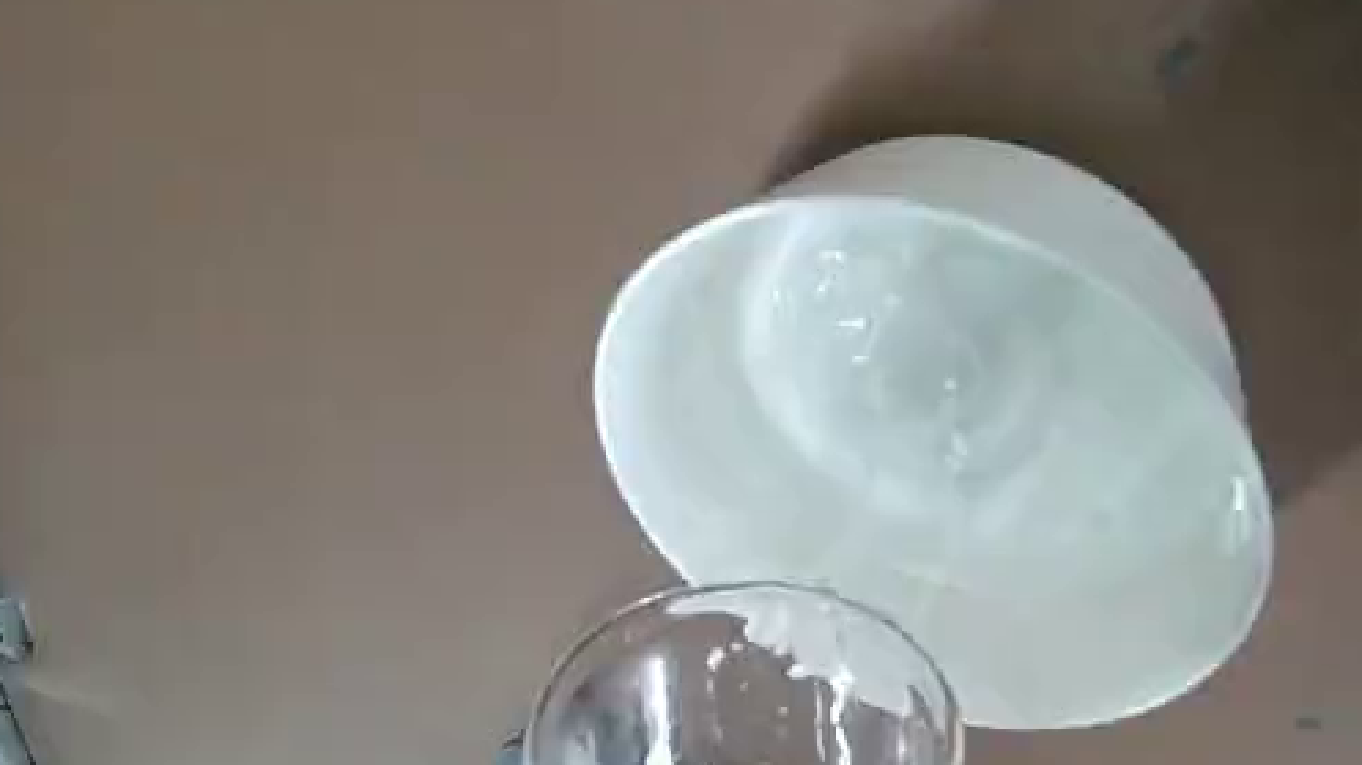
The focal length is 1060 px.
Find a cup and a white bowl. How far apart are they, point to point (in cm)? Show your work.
Cup: at (744, 749), depth ~ 14.9 cm
White bowl: at (927, 379), depth ~ 21.2 cm
Offset in the image plane ~ 6.7 cm
Depth offset = 21.2 - 14.9 = 6.3 cm
Distance = sqrt(offset in the image plane**2 + depth offset**2) = sqrt(6.7**2 + 6.3**2) = 9.2 cm
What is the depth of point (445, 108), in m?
0.222
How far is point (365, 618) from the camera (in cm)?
41.0
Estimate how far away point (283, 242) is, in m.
0.273
